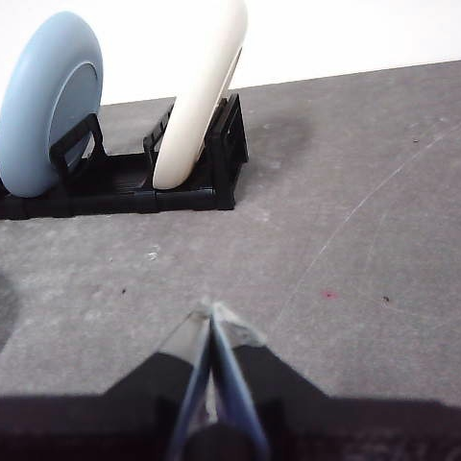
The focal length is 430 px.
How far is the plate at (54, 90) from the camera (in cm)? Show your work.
Actual size ≈ 18.0 cm
Edge pixels: (7, 188), (88, 25)
Size in pixels = √((88 - 7)² + (188 - 25)²) = 182 px
Distance from the camera = focal length · actual size / size in pixels = 430 · 18.0 / 182 = 42.5 cm
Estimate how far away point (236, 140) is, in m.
0.459
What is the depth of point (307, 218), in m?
0.380
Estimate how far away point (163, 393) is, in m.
0.080
